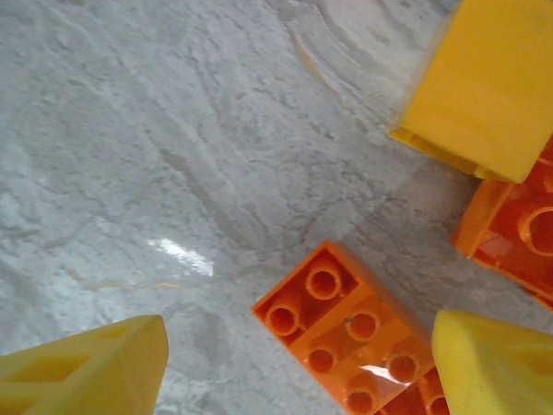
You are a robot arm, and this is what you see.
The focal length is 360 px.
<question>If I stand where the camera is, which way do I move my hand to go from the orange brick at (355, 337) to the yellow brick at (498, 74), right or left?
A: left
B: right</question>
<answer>B: right</answer>
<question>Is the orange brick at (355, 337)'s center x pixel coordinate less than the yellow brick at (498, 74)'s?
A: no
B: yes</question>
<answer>B: yes</answer>
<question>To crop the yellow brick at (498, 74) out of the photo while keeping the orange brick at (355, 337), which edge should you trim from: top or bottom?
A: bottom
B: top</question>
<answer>B: top</answer>
